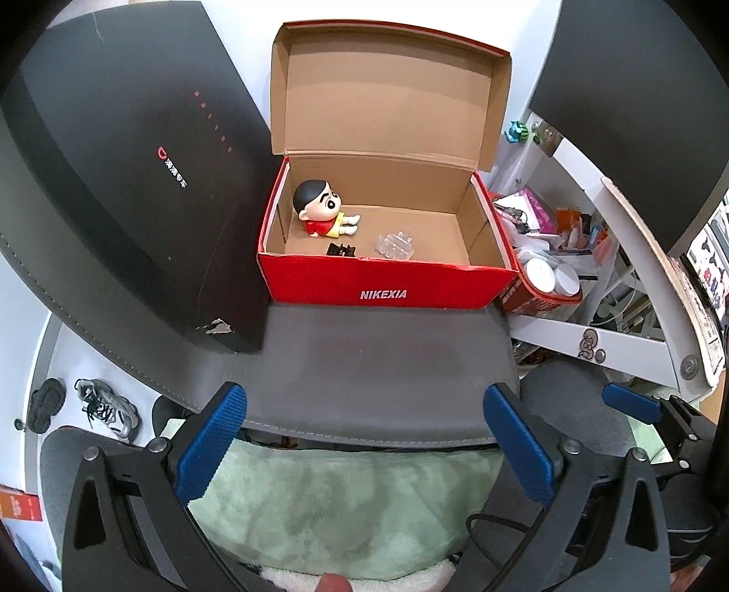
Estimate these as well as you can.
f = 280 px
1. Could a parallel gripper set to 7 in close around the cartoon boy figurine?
yes
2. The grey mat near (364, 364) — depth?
13.2 in
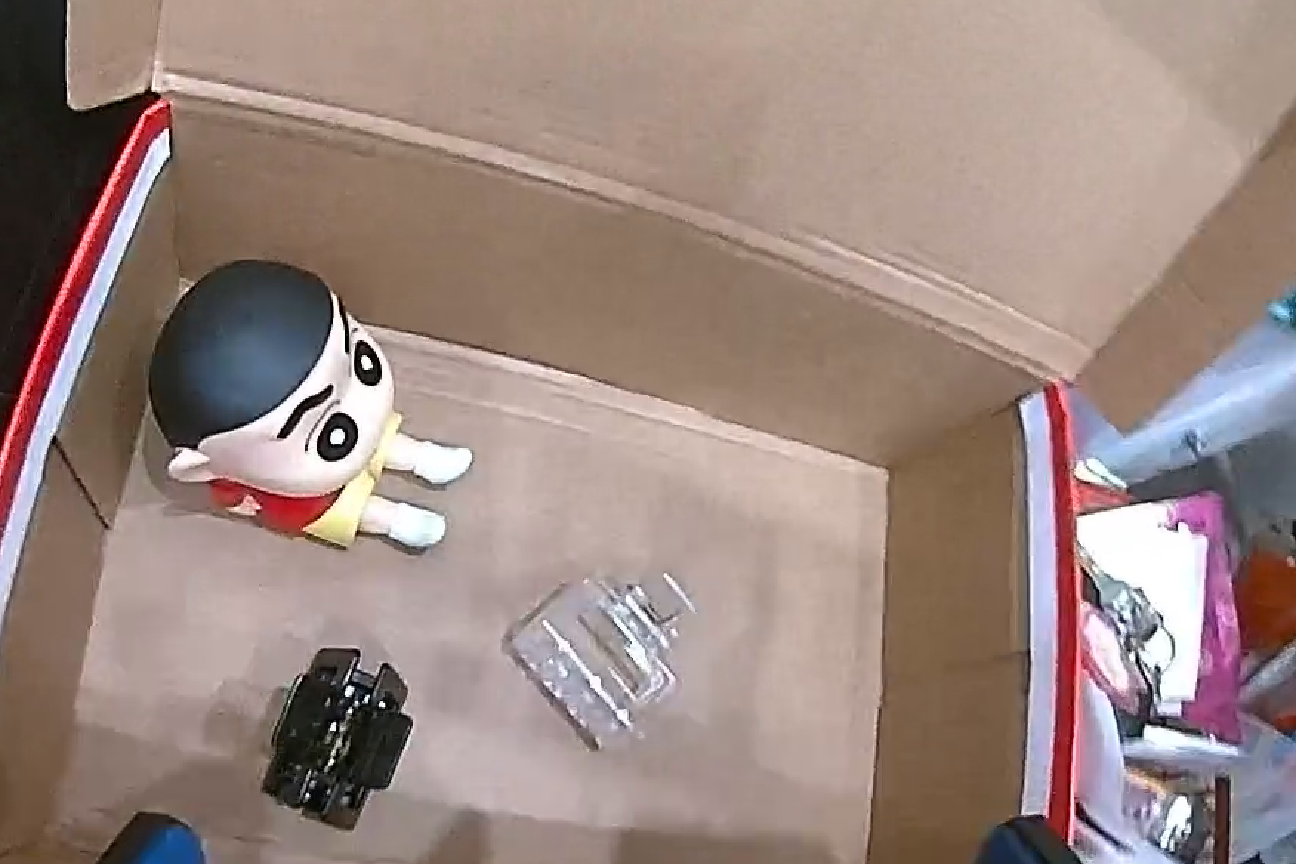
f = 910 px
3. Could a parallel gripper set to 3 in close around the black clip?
yes
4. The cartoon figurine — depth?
9.1 in
